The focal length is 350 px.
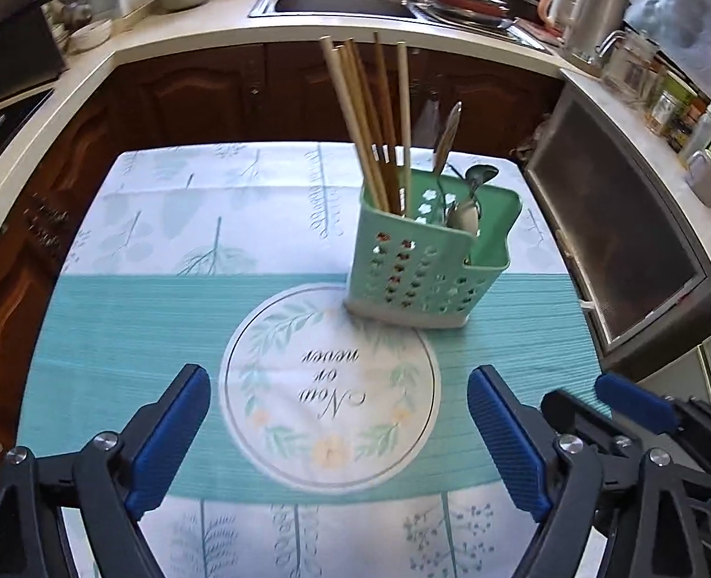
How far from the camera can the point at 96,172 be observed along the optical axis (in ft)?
2.020

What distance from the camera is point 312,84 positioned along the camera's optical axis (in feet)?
2.369

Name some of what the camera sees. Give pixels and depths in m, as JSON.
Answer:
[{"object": "tablecloth", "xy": [165, 333], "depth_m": 0.332}]

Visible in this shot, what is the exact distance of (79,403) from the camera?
0.274 meters

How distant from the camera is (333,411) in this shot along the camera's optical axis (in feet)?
1.040

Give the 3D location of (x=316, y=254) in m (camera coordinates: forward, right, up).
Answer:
(0.407, -0.045, 0.040)

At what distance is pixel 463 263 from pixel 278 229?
0.244m

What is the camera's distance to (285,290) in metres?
0.378

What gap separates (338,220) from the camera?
0.440 metres

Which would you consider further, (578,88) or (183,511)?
(578,88)

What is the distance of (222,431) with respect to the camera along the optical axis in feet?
0.956

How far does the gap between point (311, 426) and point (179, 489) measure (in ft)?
0.460

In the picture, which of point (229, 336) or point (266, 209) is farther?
point (266, 209)

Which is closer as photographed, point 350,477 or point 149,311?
point 350,477

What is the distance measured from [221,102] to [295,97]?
0.181 metres

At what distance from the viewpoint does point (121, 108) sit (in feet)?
2.145

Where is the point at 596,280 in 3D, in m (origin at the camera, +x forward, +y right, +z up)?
(0.741, 0.609, 0.013)

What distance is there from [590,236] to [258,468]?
0.884 meters
